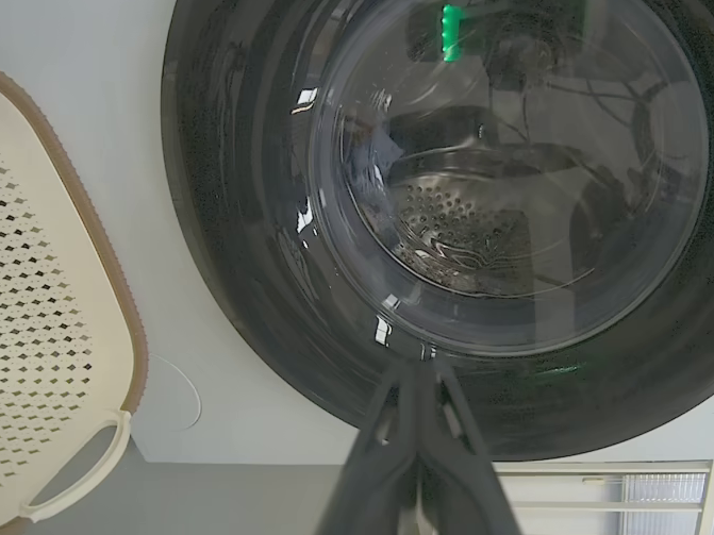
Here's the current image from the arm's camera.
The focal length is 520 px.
[INFO] distance the surface at (x=387, y=60) to the surface at (x=545, y=332) (cm): 23.6
[INFO] distance the surface at (x=32, y=380) to the surface at (x=158, y=136) (cm): 23.3
[INFO] distance the surface at (x=247, y=198) to the surface at (x=704, y=413) (cm): 40.6
[INFO] the surface at (x=387, y=60) z-depth (cm): 36.1
[INFO] estimated depth of the surface at (x=32, y=380) (cm): 45.9
[INFO] camera range to the surface at (x=158, y=136) (cm): 40.6
[INFO] measured depth of the surface at (x=664, y=437) (cm): 41.7
[INFO] the surface at (x=545, y=332) observed depth (cm): 39.3
